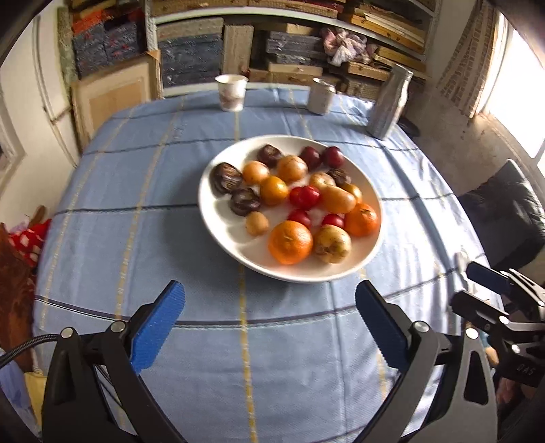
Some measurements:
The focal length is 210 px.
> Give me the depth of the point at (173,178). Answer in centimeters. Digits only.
31.4
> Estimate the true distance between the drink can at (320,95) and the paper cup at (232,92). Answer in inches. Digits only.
8.5
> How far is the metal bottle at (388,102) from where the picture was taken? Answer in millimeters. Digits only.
382
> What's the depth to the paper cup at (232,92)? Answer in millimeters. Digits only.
409
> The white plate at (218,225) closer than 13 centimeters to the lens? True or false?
False.
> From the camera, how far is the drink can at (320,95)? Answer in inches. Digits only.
17.3
